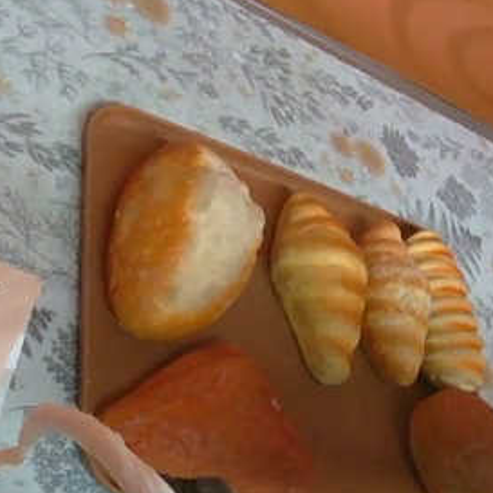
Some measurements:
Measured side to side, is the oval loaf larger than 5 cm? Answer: yes
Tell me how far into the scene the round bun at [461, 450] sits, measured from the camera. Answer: 50.8 cm
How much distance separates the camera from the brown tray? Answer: 48.3 cm
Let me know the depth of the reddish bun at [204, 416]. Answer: 39.4 cm
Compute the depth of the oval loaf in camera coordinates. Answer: 41.1 cm
